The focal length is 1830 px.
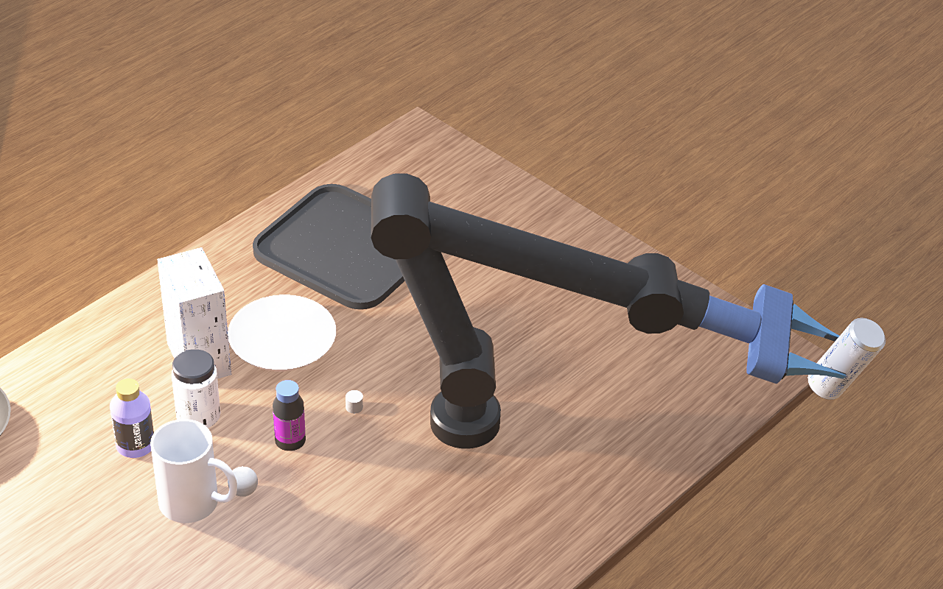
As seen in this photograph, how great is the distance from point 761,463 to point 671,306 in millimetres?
1113

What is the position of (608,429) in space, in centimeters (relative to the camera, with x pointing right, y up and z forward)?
(19.0, -18.7, 253.9)

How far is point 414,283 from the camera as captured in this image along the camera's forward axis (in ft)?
7.618

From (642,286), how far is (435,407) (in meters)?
0.338

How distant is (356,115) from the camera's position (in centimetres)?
419.4

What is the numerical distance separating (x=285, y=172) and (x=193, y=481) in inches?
69.45

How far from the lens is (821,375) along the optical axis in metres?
2.487

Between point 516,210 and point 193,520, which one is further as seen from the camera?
point 516,210

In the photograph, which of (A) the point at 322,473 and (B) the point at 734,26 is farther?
(B) the point at 734,26

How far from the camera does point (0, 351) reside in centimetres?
360.0

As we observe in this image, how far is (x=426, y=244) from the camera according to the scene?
2.258m

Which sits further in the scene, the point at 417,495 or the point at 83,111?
the point at 83,111

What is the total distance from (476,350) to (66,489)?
57.4cm

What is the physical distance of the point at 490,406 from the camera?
8.260 feet

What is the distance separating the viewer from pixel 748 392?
259.9 centimetres

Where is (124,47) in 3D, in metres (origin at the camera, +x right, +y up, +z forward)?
(-0.825, 0.589, 4.365)

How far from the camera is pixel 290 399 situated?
7.989 feet
